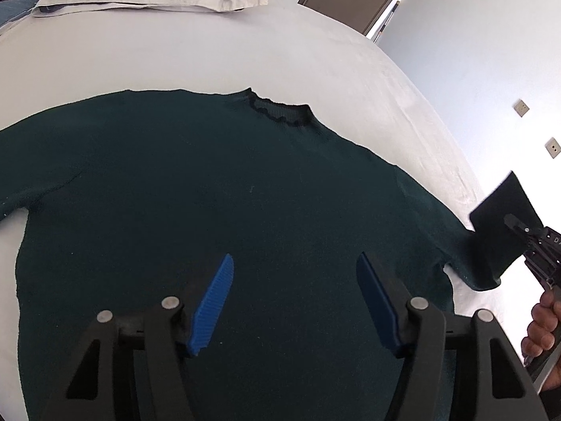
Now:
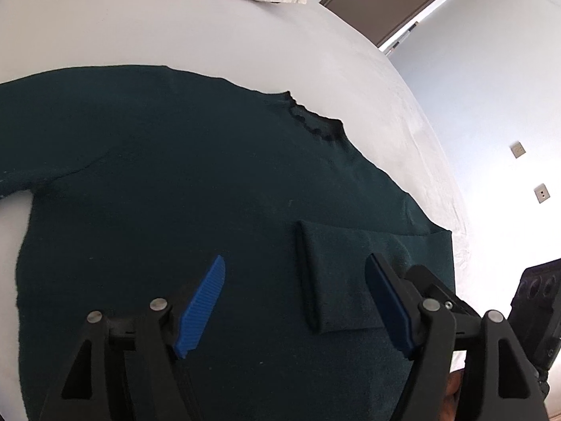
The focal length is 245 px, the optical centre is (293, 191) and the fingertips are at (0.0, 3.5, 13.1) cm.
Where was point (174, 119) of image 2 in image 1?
[135, 132]
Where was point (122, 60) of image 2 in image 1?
[92, 93]
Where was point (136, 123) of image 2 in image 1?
[103, 141]
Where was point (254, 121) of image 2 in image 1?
[213, 120]
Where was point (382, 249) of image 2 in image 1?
[374, 227]
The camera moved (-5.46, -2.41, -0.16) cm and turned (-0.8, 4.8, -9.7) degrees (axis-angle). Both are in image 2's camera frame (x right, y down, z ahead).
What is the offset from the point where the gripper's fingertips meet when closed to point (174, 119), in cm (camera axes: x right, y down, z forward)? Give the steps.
Match in image 1: (135, 132)
Lens distortion: too large to triangulate
Estimated depth: about 18.5 cm
Right of the camera: about -10.2 cm
Down from the camera: about -6.2 cm
Offset = (right, down, depth) - fingertips = (-10.2, -6.2, 18.5) - (0.0, 3.5, 13.1) = (-10.2, -9.7, 5.4) cm
Is that point where the fingertips would close? no
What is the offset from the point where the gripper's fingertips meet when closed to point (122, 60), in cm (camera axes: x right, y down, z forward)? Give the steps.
Match in image 1: (92, 93)
Lens distortion: too large to triangulate
Estimated depth: about 18.5 cm
Right of the camera: about -18.1 cm
Down from the camera: about -13.9 cm
Offset = (right, down, depth) - fingertips = (-18.1, -13.9, 18.5) - (0.0, 3.5, 13.1) = (-18.1, -17.4, 5.4) cm
Is that point where the fingertips would close? no
